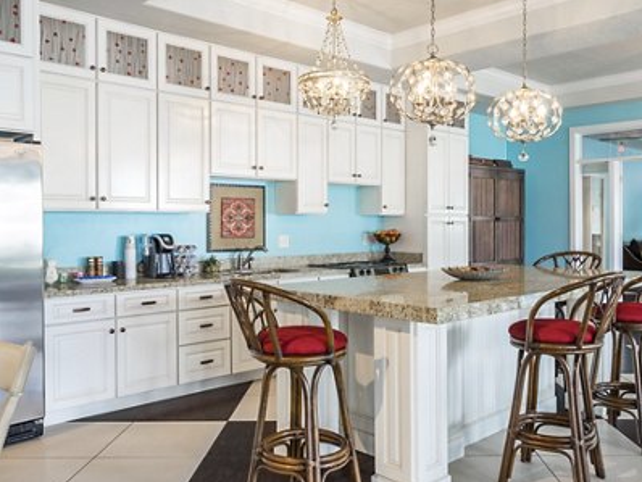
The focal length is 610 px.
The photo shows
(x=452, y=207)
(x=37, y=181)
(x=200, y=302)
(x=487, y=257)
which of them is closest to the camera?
(x=37, y=181)

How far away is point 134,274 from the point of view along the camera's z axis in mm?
4576

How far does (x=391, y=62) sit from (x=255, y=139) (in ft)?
4.96

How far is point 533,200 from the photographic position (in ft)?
27.3

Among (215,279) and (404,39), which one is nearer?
(215,279)

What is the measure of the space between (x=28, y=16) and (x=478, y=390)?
344 cm

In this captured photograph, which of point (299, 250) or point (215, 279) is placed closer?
point (215, 279)

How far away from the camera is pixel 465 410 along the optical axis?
3.26 m

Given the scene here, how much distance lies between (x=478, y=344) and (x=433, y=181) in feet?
10.2

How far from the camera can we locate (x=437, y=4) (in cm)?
475

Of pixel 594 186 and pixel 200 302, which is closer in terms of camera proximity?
pixel 200 302

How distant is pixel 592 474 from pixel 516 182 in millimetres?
5495

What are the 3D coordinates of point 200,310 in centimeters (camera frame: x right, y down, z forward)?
(-87, 51, 451)

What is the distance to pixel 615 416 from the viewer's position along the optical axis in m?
3.70

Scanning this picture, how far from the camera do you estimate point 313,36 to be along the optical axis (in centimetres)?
496

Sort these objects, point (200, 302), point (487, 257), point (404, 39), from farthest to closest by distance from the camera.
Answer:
1. point (487, 257)
2. point (404, 39)
3. point (200, 302)

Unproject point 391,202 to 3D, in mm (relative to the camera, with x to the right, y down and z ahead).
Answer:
(719, -396, 6165)

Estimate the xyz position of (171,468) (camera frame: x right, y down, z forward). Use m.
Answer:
(-0.76, 1.17, 3.19)

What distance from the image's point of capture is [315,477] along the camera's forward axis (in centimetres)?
250

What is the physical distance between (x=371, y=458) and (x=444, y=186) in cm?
370

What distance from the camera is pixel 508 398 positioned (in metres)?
3.63

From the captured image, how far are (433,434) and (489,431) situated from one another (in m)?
1.01

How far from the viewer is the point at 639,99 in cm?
697
